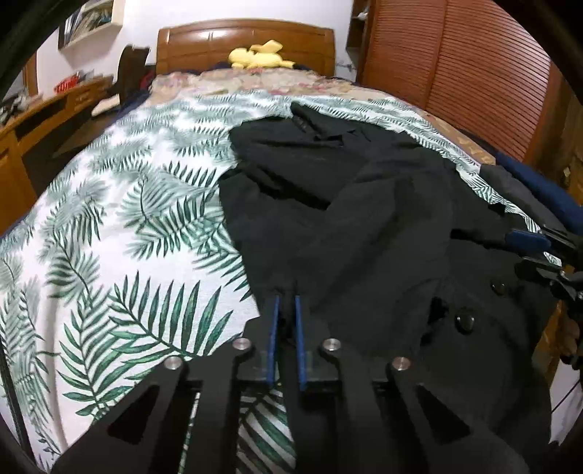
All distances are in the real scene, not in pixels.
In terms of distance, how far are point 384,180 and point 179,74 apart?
1.551 m

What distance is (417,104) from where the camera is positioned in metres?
0.963

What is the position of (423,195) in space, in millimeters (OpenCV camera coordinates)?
(165, -59, 239)

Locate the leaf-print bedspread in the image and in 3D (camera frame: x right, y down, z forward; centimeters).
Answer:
[120,234], at (-18.1, -0.9, 19.0)

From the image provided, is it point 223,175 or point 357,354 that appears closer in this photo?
point 357,354

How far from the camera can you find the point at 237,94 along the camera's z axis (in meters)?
0.702

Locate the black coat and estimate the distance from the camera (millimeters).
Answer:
(365, 225), 173 millimeters

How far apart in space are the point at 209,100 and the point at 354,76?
5.816 feet

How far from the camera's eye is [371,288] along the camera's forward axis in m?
0.142

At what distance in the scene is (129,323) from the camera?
123 mm

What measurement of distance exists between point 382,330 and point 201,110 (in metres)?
0.663

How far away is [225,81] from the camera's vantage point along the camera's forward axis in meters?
1.021

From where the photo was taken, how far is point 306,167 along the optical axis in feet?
0.849

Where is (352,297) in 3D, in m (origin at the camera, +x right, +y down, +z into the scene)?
(0.040, 0.035, 0.136)

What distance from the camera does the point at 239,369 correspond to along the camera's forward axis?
0.067 metres

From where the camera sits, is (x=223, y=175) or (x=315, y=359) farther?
(x=223, y=175)

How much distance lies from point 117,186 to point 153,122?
34.8 cm

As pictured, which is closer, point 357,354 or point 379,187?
point 357,354

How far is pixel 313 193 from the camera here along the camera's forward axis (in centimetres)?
23.0
